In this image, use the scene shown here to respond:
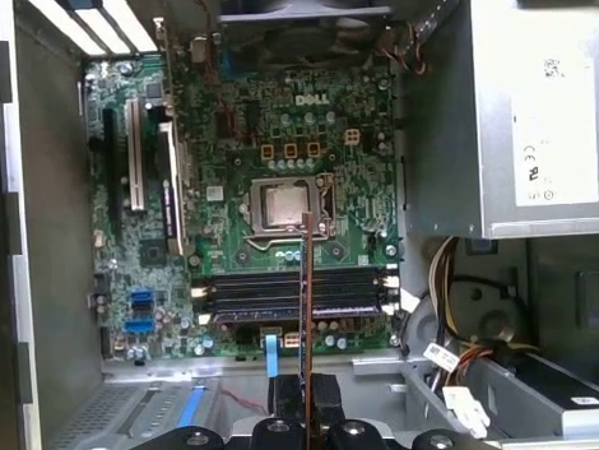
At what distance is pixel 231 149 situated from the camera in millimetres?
402

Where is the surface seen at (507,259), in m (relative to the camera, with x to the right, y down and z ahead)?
(0.171, 0.029, 0.425)

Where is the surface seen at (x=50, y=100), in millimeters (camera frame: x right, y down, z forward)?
(-171, -86, 336)

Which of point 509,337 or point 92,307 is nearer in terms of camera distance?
point 92,307

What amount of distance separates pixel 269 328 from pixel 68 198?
181 millimetres

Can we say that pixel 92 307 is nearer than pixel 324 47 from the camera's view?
No

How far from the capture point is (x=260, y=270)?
404 mm

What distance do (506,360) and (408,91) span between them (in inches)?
8.12

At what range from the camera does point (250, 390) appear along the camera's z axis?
420mm

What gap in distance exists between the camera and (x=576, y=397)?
0.947ft

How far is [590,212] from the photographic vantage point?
0.887 ft

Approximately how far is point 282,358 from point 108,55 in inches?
11.00

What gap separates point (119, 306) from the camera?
1.302ft

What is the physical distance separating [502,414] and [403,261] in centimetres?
13.5

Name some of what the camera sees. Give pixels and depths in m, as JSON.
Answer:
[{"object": "processor socket", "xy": [288, 202], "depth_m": 0.400}, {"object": "green motherboard", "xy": [240, 145], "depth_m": 0.402}, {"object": "grey power supply", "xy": [551, 120], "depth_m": 0.268}]

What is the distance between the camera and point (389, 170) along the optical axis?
0.41 meters

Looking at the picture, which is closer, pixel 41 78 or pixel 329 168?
pixel 41 78

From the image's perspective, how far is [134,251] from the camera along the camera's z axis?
1.303ft
